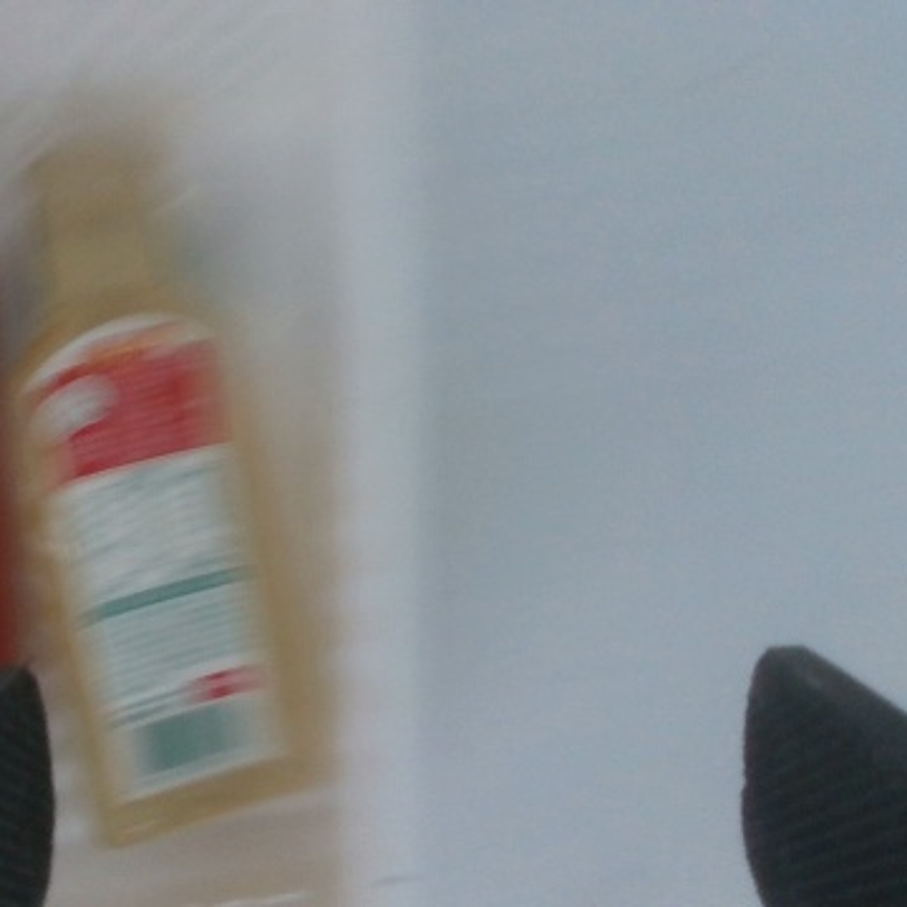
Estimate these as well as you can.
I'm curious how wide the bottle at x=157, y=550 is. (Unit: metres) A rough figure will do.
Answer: 0.06
